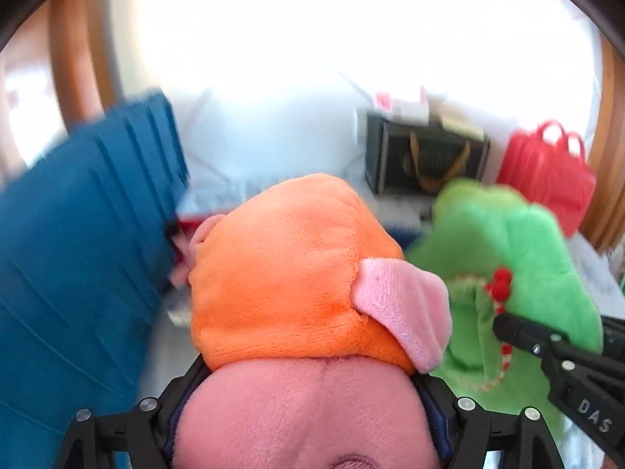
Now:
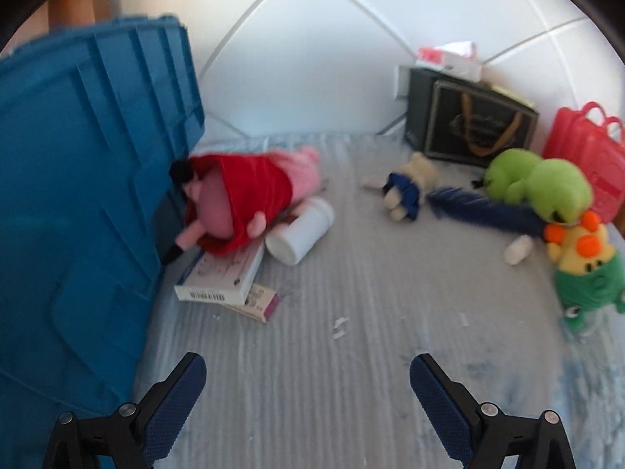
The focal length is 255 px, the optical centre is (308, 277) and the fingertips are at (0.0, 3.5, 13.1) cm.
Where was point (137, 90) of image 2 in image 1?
[136, 171]
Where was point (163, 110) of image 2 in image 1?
[155, 183]
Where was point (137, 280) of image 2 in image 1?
[144, 310]
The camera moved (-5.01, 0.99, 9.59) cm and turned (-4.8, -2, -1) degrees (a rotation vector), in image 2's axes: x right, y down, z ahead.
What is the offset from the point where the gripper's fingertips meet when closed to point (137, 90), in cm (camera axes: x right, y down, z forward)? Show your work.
In image 1: (136, 171)
Lens distortion: too large to triangulate
Depth by eye ≈ 13.8 cm
Right of the camera ≈ -14.9 cm
Down from the camera ≈ -16.3 cm
From the fingertips = (right, down, depth) - fingertips = (-14.9, -16.3, 13.8) - (0.0, 3.5, 13.1) = (-14.9, -19.8, 0.7) cm
Would closing now pinch that exact spot? no
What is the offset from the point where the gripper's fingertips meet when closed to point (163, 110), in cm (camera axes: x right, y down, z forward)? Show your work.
In image 1: (155, 183)
Lens distortion: too large to triangulate
Depth by eye ≈ 18.5 cm
Right of the camera ≈ -14.6 cm
Down from the camera ≈ -16.7 cm
From the fingertips = (right, down, depth) - fingertips = (-14.6, -16.7, 18.5) - (0.0, 3.5, 13.1) = (-14.6, -20.2, 5.4) cm
Would closing now pinch that exact spot? no
